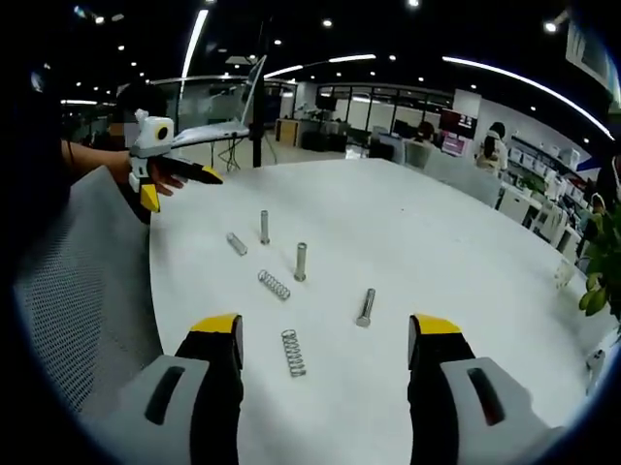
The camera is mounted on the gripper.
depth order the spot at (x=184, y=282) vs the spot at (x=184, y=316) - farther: the spot at (x=184, y=282)
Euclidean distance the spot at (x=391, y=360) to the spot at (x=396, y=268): 166mm
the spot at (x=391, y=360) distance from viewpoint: 182mm
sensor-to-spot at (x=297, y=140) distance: 4981mm
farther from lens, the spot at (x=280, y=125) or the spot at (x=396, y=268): the spot at (x=280, y=125)
